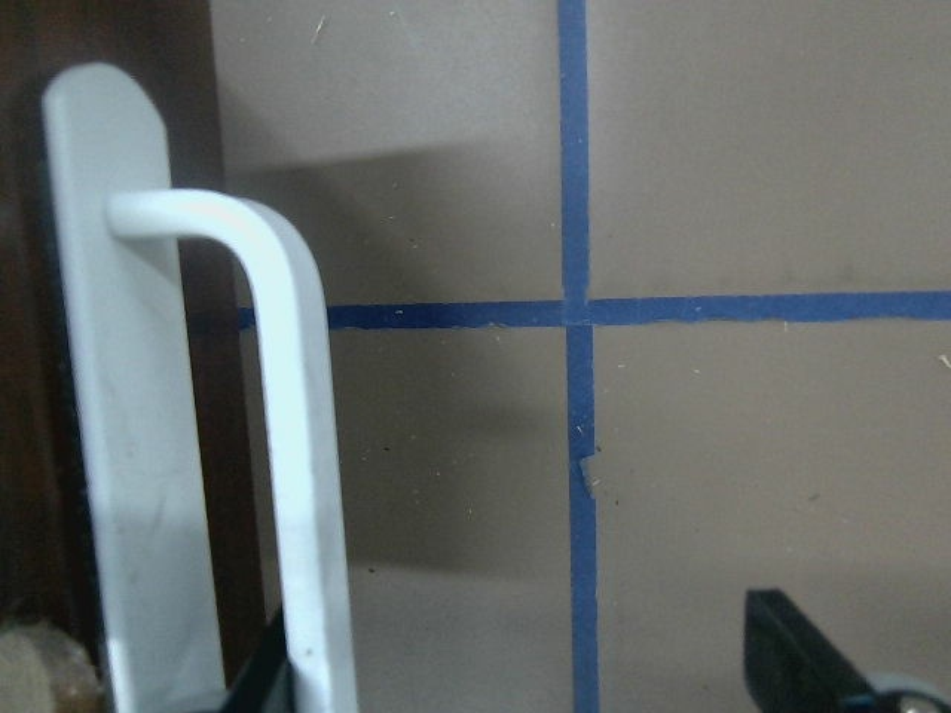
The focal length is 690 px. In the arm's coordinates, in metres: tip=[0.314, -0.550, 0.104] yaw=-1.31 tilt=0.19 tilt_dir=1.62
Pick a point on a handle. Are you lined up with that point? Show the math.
Handle: at (272, 251)
Spot straight below the gripper: (563, 492)
Gap right in the image ≈ -0.042 m
Gap up in the image ≈ 0.080 m
Image right, in the arm's axes = (cos(yaw), sin(yaw)) = (cos(-1.31), sin(-1.31)) = (0.258, -0.966)
Image up, in the arm's axes = (-sin(yaw), cos(yaw)) = (0.966, 0.258)
Move = gap right * image right + gap up * image up = -0.042 * (0.258, -0.966) + 0.080 * (0.966, 0.258) = (0.066, 0.061) m
Goal = tip + move = (0.314, -0.550) + (0.066, 0.061) = (0.380, -0.489) m
Distance to move = sqrt(0.066^2 + 0.061^2) = 0.090 m
Lined up (within 0.02 m)? 0.090 >= 0.02, so no
